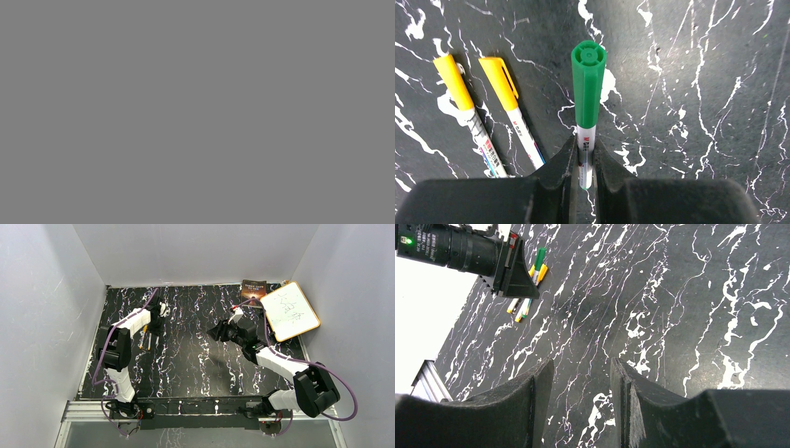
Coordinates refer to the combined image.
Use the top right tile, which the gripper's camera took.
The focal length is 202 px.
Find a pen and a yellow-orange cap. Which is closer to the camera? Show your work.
Pen: at (586, 147), depth ≈ 11.3 cm
Yellow-orange cap: at (453, 81), depth ≈ 14.4 cm
Depths: 11.3 < 14.4
Answer: pen
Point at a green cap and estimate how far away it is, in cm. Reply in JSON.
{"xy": [588, 84], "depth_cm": 7.2}
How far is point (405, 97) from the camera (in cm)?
16.0
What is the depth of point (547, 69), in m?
0.15
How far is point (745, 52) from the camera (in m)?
0.14
